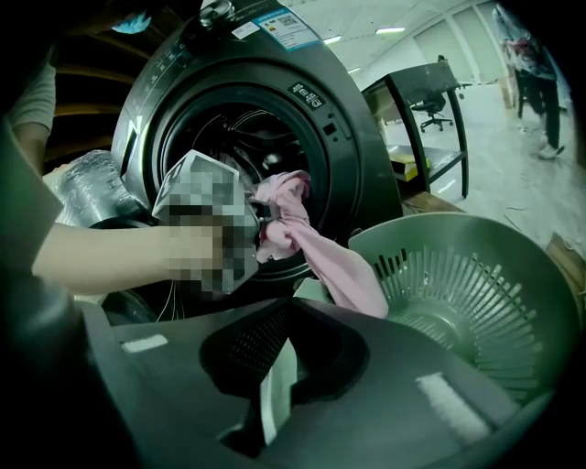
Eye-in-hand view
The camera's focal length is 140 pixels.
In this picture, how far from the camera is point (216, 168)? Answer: 137 mm
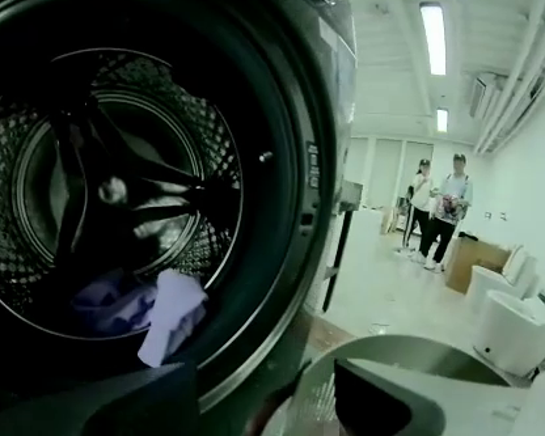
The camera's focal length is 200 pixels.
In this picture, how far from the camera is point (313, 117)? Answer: 219 mm
